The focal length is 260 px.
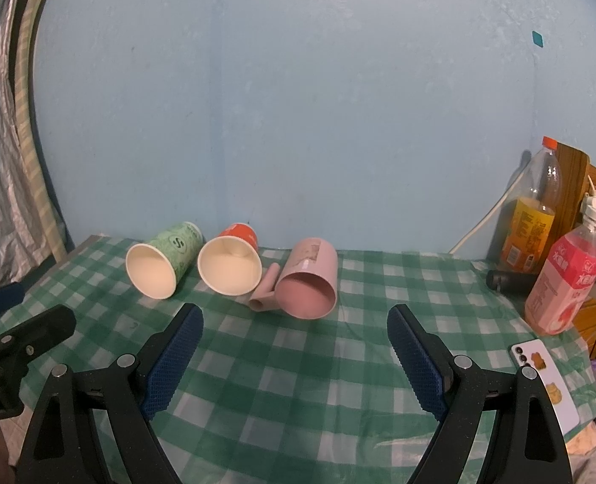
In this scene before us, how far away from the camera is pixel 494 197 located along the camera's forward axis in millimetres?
372

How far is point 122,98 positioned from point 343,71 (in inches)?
15.28

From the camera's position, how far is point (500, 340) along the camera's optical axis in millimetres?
255

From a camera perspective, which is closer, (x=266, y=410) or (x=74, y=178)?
(x=266, y=410)

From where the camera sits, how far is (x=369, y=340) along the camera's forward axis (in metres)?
0.28

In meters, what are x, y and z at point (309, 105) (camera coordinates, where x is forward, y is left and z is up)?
(0.344, -0.017, 0.198)

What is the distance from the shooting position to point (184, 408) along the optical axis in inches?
7.71

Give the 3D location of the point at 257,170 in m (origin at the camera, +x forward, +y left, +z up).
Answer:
(0.400, 0.063, 0.113)

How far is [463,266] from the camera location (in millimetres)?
403

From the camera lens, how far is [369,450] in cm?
16.6

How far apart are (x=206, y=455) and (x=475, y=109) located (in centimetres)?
55.4

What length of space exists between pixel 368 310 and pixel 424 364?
266mm

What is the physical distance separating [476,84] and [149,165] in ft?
1.90

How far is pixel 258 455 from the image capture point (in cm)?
16.3

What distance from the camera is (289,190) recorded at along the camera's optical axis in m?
0.41

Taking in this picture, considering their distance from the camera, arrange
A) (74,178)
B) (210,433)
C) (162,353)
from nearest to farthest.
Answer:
(162,353)
(210,433)
(74,178)

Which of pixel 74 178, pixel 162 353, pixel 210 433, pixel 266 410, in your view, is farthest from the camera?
pixel 74 178

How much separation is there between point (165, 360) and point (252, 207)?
373 millimetres

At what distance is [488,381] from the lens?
0.189 feet

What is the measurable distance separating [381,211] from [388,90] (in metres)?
0.19

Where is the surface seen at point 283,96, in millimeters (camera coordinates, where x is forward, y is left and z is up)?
(340, 21, 212)
